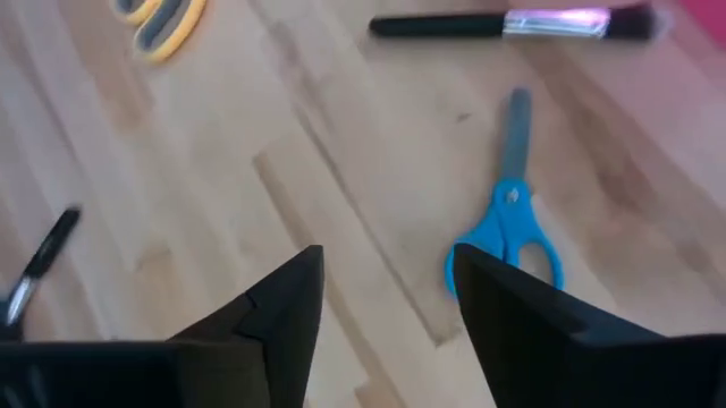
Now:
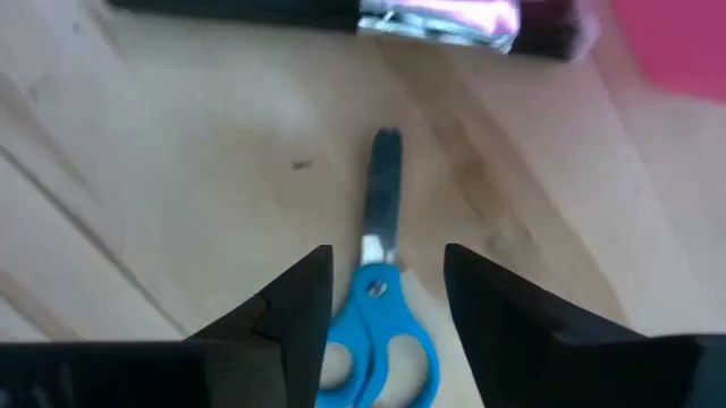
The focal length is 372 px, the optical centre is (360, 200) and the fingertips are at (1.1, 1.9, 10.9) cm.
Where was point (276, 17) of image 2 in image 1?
[456, 32]
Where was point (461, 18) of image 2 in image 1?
[569, 20]
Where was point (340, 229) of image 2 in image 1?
[487, 162]
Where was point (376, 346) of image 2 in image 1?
[509, 244]
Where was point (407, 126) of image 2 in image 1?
[534, 88]
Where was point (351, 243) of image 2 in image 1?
[492, 171]
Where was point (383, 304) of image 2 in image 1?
[517, 212]
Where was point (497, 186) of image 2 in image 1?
[605, 132]
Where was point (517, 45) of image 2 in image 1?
[611, 32]
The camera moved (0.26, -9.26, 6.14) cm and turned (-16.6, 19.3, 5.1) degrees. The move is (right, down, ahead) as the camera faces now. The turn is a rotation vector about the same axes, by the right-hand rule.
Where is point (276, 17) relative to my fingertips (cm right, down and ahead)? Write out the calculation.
In image 1: (456, 32)
Lens distortion: small
Without the rotation = (456, 32) rotated by (16.6, -19.3, -5.1) degrees = (311, -120)
Disparity in y = -120 - 17 = -137 px
Pixels from centre = -120 - 200 = -320 px
Depth = (focal length * move down - pixels from centre * move ahead) / disparity = (372 * (-9.26) - (-320) * 6.14) / (-137) = (-3444.72 - (-1964.8)) / (-137) = -1479.92 / (-137) = 10.8 cm
Right of the camera = (x - centre x) * depth / focal length = (276 - 360) * 10.8 / 372 = -2.4 cm
Down from the camera = (y - centre y) * depth / focal length = (17 - 200) * 10.8 / 372 = -5.3 cm
Offset = (right, down, depth) - fingertips = (-2.4, -5.3, 10.8) - (1.1, 1.9, 10.9) = (-3.5, -7.2, -0.1) cm
Between the fingers? no
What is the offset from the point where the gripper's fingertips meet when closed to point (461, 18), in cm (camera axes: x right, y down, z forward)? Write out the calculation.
In image 1: (569, 20)
Lens distortion: small
Without the rotation = (569, 20) rotated by (16.6, -19.3, -5.1) degrees = (428, -119)
Disparity in y = -119 - 18 = -137 px
Pixels from centre = -119 - 200 = -319 px
Depth = (focal length * move down - pixels from centre * move ahead) / disparity = (372 * (-9.26) - (-319) * 6.14) / (-137) = (-3444.72 - (-1958.66)) / (-137) = -1486.06 / (-137) = 10.8 cm
Right of the camera = (x - centre x) * depth / focal length = (461 - 360) * 10.8 / 372 = 2.9 cm
Down from the camera = (y - centre y) * depth / focal length = (18 - 200) * 10.8 / 372 = -5.3 cm
Offset = (right, down, depth) - fingertips = (2.9, -5.3, 10.8) - (1.1, 1.9, 10.9) = (1.8, -7.2, -0.1) cm
Between the fingers? no
